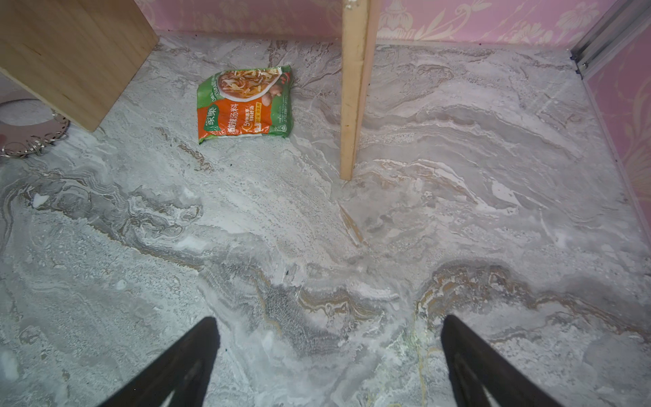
What is the distance that the fingertips are from the soup packet?
Options: 62 cm | 119 cm | 32 cm | 229 cm
32 cm
